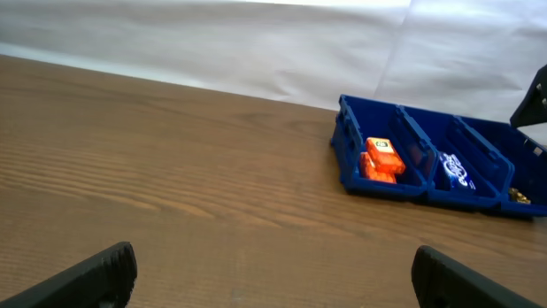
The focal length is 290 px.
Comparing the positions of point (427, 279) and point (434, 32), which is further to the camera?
point (434, 32)

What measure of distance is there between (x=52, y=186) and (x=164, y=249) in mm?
155

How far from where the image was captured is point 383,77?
1.870 feet

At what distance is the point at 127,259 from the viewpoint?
3.75 inches

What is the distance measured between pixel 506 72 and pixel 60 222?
75.1 centimetres

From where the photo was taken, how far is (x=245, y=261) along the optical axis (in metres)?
0.274

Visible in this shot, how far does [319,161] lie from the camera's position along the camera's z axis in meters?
0.444

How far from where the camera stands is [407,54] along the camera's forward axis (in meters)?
0.546

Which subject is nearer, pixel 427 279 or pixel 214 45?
pixel 427 279

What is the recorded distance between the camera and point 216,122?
0.488 metres

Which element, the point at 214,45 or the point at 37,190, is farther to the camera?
the point at 214,45

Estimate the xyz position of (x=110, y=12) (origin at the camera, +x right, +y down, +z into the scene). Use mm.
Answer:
(-304, -263, 527)

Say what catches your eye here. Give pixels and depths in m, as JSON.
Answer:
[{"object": "tray", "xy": [372, 182], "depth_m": 0.364}, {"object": "orange candies", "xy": [381, 160], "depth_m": 0.388}, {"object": "white wall", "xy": [212, 40], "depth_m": 0.545}]

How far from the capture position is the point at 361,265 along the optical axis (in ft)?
0.964

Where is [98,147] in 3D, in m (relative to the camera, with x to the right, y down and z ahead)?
(-0.234, -0.009, 0.378)

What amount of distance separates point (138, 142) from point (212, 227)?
18.9 centimetres

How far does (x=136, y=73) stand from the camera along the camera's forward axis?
584 mm

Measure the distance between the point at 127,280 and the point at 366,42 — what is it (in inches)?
21.85
